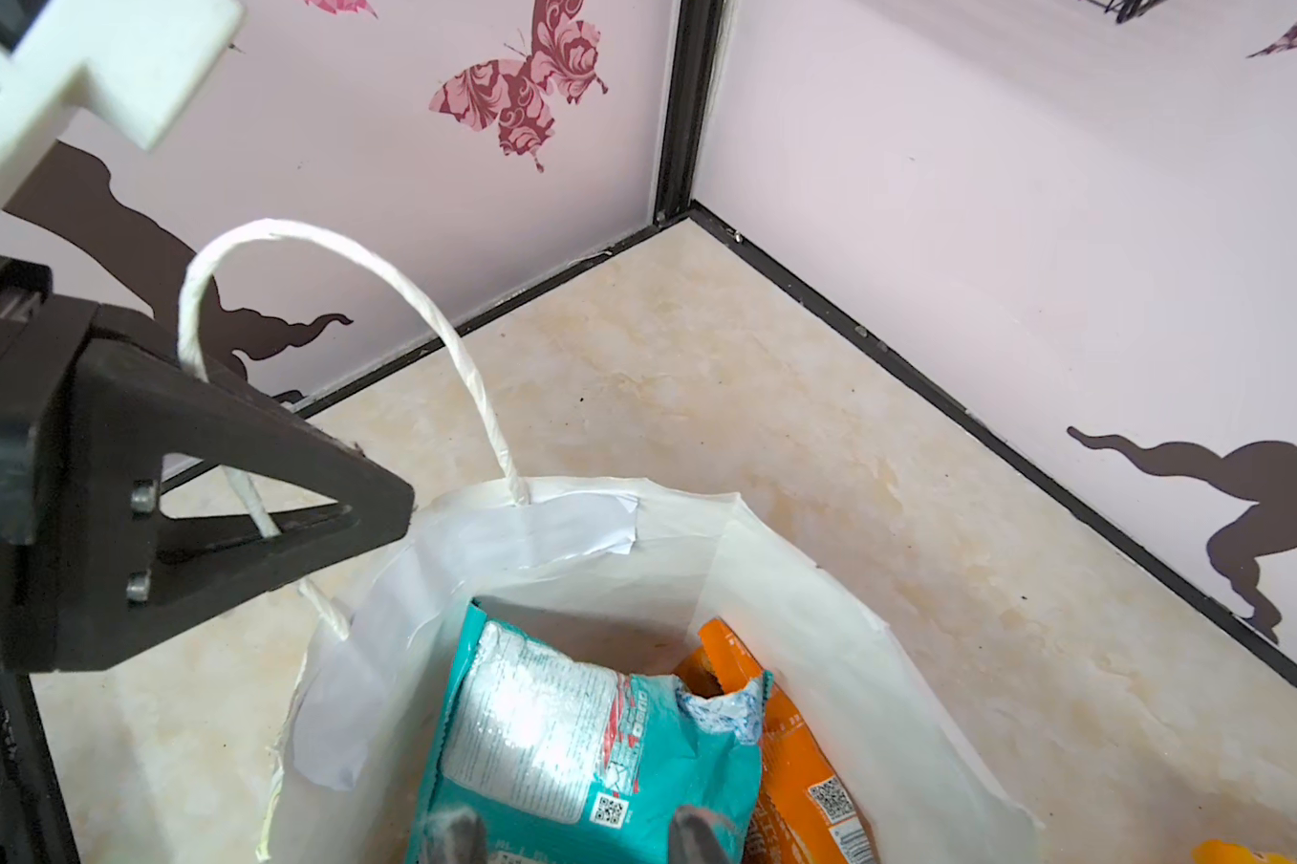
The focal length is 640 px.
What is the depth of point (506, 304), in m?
0.660
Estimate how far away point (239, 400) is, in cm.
15.0
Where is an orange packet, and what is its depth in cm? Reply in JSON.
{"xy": [811, 859], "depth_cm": 26.9}
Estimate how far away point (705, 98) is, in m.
0.676
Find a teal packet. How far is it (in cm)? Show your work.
Location: (575, 752)
Endpoints: (429, 761), (744, 836)
Size in pixels = sqrt((744 - 429)^2 + (836 - 761)^2) = 324 px
Actual size ≈ 12.4 cm
Depth = focal length * actual size / size in pixels = 640 * 12.4 / 324 = 24.5 cm
